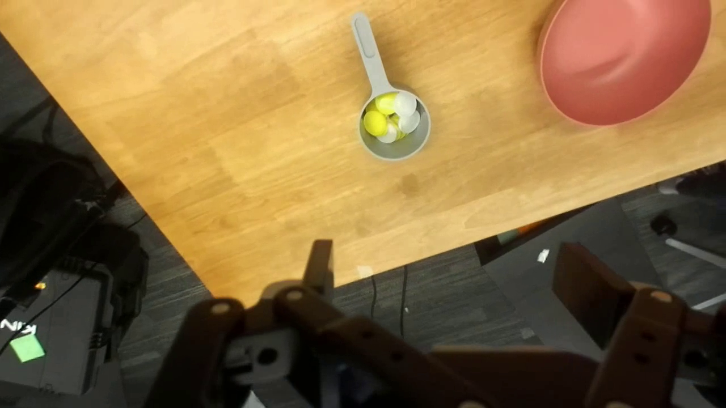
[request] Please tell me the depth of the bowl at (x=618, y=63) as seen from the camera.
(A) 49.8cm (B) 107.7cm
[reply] A
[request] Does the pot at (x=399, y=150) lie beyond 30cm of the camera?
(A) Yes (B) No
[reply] A
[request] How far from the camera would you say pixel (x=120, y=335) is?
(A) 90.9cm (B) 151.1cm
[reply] B
